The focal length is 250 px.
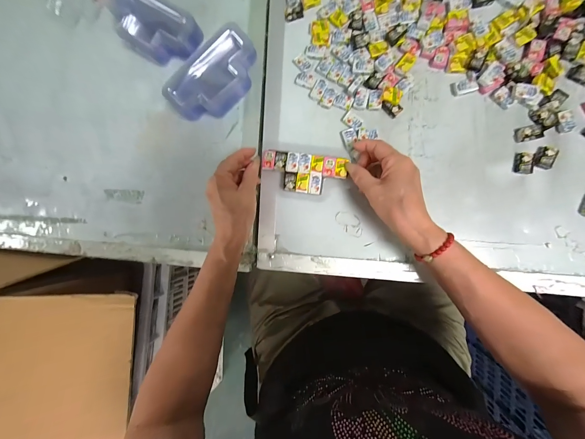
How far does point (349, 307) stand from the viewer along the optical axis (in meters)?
0.44

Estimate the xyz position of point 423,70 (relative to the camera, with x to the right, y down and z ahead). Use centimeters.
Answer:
(17.8, -20.3, 34.2)

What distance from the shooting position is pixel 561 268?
31.5cm

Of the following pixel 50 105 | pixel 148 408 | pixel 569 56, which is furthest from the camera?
pixel 50 105

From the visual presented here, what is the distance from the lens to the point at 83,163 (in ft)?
1.39

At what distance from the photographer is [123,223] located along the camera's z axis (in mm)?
404

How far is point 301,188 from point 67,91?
44.4 cm

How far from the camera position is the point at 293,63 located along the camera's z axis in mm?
362

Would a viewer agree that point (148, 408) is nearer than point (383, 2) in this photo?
Yes

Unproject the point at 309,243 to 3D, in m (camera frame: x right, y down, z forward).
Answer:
(0.025, 0.034, 0.358)

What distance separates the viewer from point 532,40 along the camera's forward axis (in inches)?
12.55

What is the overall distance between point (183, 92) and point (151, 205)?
178 millimetres

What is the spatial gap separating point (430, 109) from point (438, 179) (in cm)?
9.6

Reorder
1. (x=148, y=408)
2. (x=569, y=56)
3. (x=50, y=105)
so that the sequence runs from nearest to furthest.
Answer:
(x=148, y=408) < (x=569, y=56) < (x=50, y=105)

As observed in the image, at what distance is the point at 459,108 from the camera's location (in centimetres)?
33.7

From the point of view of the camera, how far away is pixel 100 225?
1.362ft

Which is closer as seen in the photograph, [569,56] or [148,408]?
[148,408]

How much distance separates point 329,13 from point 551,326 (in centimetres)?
44.5

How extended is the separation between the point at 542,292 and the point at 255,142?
427mm

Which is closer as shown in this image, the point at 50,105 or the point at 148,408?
the point at 148,408

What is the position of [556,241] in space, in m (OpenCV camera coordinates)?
(0.334, 0.028, 0.317)

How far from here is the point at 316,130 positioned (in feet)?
1.17

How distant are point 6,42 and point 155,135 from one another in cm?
34.4
